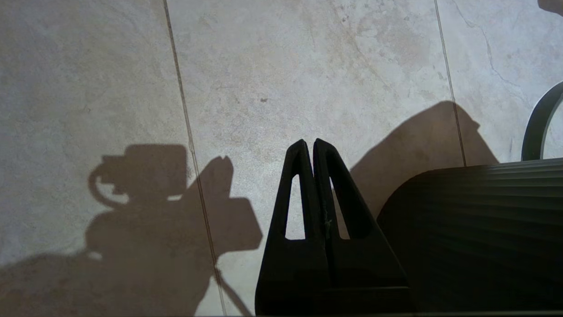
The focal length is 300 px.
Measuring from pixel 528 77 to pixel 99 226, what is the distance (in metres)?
0.507

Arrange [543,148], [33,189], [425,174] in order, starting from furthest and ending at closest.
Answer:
[543,148] > [425,174] > [33,189]

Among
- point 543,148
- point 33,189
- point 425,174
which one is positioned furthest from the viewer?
point 543,148

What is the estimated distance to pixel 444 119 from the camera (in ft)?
1.112

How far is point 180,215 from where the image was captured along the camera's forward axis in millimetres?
269

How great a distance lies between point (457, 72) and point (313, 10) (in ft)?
0.604

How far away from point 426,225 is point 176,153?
0.224 meters

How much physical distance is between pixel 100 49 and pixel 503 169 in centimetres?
34.7

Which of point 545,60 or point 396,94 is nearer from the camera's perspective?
point 396,94

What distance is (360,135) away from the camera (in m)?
0.314

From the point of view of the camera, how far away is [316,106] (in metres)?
0.304

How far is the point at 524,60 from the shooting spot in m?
0.370

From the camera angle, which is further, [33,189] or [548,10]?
[548,10]

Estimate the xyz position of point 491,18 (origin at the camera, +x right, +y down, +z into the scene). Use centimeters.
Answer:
(25.7, -17.1, 36.0)

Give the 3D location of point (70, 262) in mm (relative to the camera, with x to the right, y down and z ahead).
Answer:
(-177, 87, 247)

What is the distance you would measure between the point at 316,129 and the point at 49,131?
0.775ft

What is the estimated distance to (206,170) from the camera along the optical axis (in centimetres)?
27.6

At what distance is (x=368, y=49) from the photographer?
320 millimetres

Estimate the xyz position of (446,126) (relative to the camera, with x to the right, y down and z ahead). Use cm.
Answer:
(19.0, -3.6, 33.9)

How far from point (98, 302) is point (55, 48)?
0.218 m

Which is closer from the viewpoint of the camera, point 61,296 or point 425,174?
point 61,296

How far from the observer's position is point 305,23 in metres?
0.305

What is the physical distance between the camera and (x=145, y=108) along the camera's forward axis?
26.6cm
